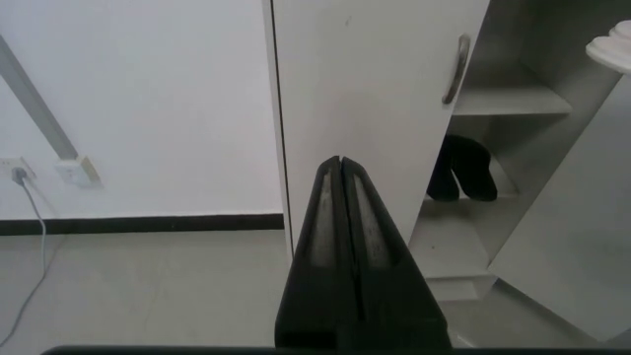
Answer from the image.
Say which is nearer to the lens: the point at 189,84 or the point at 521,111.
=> Between the point at 189,84 and the point at 521,111, the lens is nearest to the point at 521,111.
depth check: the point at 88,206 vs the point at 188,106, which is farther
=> Between the point at 88,206 and the point at 188,106, the greater distance from the camera belongs to the point at 88,206.
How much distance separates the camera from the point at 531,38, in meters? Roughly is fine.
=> From the lens, the point at 531,38 is about 0.62 metres away.
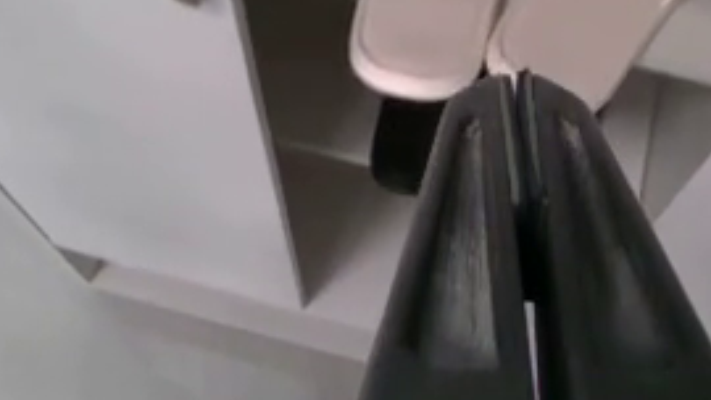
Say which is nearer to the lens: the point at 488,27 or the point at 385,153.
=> Between the point at 488,27 and the point at 385,153, the lens is nearest to the point at 488,27.
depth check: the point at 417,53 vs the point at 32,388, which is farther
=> Between the point at 417,53 and the point at 32,388, the greater distance from the camera belongs to the point at 32,388.
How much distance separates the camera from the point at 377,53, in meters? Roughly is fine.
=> From the lens, the point at 377,53 is about 0.47 metres away.
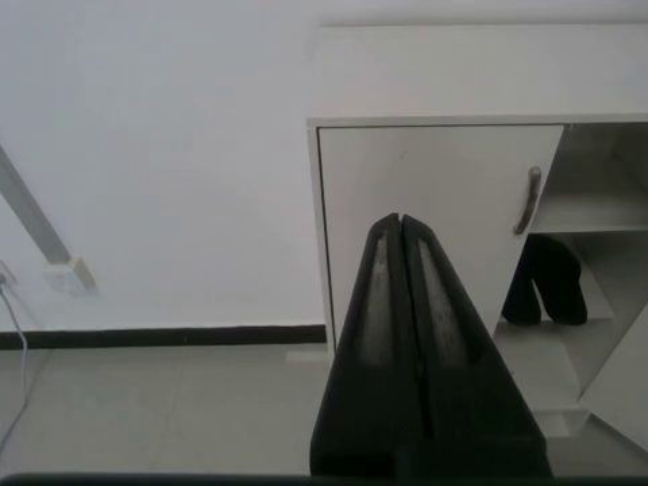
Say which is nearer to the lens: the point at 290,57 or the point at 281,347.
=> Between the point at 290,57 and the point at 281,347, the lens is nearest to the point at 290,57.
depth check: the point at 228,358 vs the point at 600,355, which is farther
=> Between the point at 228,358 and the point at 600,355, the greater distance from the camera belongs to the point at 228,358.
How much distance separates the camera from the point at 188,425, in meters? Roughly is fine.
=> From the lens, the point at 188,425 is about 0.97 metres away.
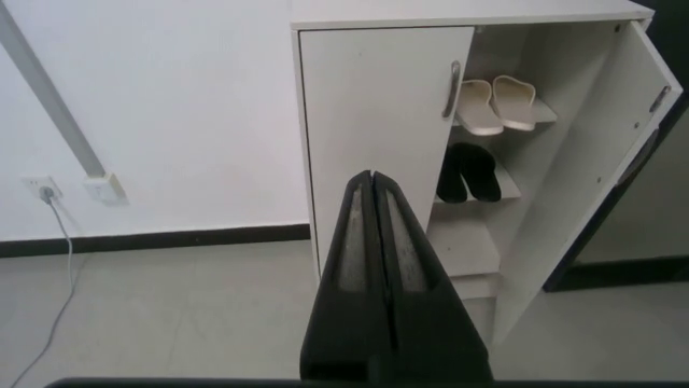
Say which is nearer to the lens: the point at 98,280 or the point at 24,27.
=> Between the point at 98,280 and the point at 24,27, the lens is nearest to the point at 24,27.
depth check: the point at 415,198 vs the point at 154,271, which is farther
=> Between the point at 415,198 and the point at 154,271, the greater distance from the camera belongs to the point at 154,271.
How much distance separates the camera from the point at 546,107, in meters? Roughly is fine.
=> From the lens, the point at 546,107 is about 0.69 metres away.
